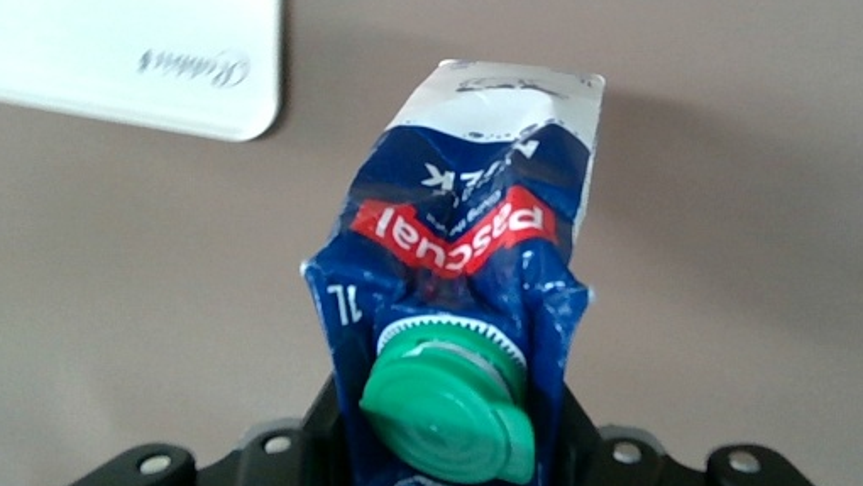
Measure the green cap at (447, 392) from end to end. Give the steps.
Real span ≈ 3.2 cm
Endpoints: (447, 315), (447, 480)
Span in the image = 480 - 315 = 165 px
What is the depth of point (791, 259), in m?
0.437
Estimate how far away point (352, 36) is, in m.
0.445
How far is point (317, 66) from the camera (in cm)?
45.7
